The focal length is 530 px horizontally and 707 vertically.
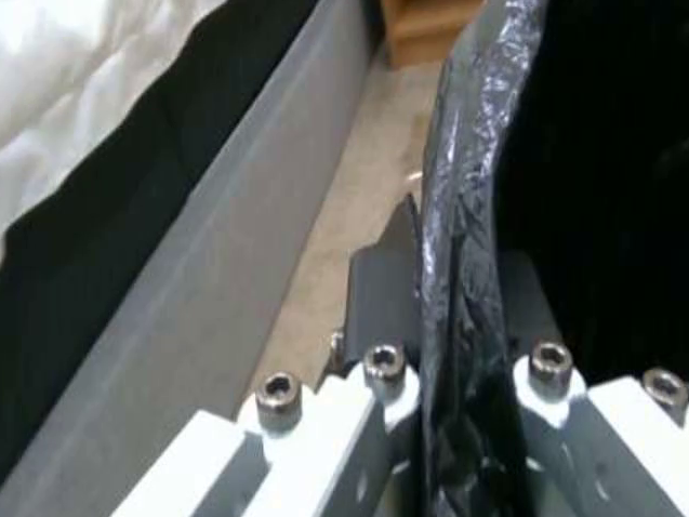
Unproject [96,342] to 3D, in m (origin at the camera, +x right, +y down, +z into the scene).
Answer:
(-0.220, 0.056, 0.490)

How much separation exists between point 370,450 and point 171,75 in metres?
0.576

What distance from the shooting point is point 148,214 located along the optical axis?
1.836 feet

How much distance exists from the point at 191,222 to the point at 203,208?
2.5 centimetres

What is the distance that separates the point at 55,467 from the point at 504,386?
0.429m

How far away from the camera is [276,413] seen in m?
0.089

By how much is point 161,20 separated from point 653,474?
0.530 m

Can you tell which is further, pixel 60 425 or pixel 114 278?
pixel 114 278

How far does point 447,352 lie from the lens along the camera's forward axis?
0.300ft

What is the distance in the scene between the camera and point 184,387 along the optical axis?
22.09 inches

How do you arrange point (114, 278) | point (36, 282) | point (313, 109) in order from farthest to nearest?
point (313, 109), point (114, 278), point (36, 282)

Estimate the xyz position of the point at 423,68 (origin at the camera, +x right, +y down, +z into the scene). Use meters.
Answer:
(0.179, -0.321, 1.173)

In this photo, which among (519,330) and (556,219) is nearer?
(519,330)

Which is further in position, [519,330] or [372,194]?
[372,194]

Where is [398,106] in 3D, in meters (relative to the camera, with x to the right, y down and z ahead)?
(0.114, -0.237, 1.084)

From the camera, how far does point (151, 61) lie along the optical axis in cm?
50.4

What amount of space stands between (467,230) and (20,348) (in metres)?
0.422

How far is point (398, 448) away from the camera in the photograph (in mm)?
91

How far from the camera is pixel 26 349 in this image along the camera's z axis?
0.424 m

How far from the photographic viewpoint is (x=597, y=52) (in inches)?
5.91

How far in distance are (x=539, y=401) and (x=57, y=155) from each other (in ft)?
1.361

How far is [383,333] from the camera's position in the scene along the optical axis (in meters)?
0.102

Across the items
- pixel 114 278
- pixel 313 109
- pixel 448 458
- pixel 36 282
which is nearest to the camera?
pixel 448 458
